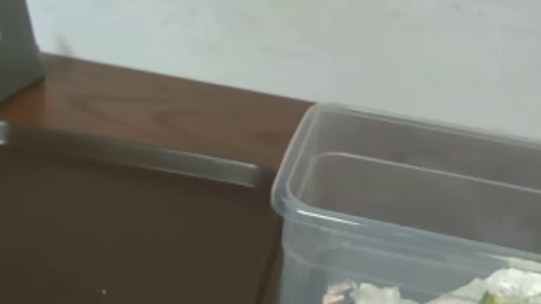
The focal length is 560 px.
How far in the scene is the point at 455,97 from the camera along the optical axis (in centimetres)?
57.5

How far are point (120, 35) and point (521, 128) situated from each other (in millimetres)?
450

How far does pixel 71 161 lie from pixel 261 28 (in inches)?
9.68

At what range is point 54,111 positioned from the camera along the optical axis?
55.0cm

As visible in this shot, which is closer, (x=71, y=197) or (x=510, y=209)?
(x=510, y=209)

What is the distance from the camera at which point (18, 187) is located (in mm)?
428

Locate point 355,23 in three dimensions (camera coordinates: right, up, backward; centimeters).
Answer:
(8.7, 13.0, -57.1)

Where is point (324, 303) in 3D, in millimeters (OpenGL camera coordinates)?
(28, -77, -283)

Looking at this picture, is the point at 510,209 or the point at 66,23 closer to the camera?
the point at 510,209

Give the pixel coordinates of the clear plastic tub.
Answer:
(412, 192)

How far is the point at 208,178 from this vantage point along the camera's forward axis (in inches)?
18.09

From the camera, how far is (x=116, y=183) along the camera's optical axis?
44.4 centimetres

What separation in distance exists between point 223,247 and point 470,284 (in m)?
0.18

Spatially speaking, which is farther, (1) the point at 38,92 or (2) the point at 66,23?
(2) the point at 66,23

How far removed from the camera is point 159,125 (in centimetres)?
54.3

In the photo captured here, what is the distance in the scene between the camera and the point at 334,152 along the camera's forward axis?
36.9cm

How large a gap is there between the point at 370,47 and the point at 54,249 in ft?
1.19

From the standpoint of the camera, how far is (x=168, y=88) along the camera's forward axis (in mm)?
620
